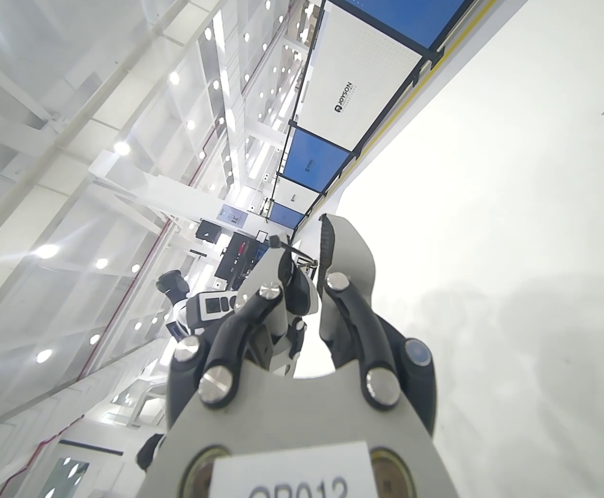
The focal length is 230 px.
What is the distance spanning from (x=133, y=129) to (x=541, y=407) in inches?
214.06

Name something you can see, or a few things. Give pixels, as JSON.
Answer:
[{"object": "zip tie", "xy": [302, 255]}]

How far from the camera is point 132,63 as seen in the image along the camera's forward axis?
360.1cm

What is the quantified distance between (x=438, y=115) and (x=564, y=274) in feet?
0.995

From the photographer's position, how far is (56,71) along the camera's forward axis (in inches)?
112.71

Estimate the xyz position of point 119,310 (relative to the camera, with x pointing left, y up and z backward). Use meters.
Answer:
(4.214, -1.413, -5.215)

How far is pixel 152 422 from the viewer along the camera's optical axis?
4.858 metres

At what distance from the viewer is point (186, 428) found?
0.192ft

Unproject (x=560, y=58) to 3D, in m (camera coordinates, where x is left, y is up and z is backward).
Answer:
(-0.220, 0.162, -0.166)

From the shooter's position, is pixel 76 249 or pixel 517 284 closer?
pixel 517 284

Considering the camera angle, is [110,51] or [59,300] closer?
[110,51]

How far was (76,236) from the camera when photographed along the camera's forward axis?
392.7 centimetres

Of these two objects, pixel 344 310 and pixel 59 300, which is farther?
pixel 59 300

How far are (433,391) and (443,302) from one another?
16.6 centimetres

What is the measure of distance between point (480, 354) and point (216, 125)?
22.409 feet

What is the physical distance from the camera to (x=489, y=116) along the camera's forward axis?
0.729ft

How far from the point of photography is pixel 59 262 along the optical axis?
3797 mm

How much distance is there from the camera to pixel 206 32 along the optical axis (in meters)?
4.182
